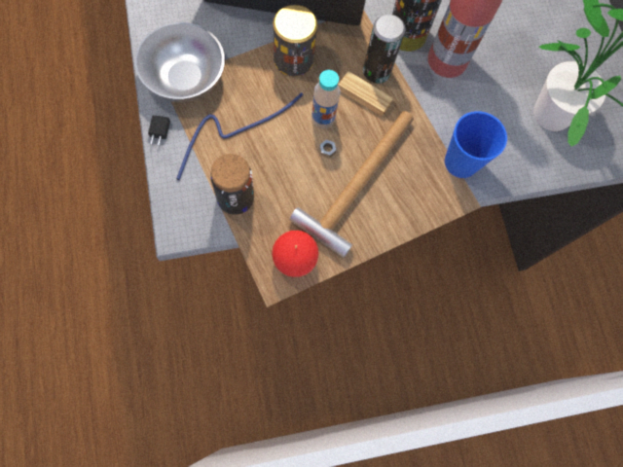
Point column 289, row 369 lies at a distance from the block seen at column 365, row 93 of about 0.879 meters.
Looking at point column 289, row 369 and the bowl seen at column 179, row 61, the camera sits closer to the bowl seen at column 179, row 61.
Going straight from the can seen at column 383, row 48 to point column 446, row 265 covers 0.928 meters.
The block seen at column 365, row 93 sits 1.061 meters from the camera.
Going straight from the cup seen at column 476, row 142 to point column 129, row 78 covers 1.273 meters.
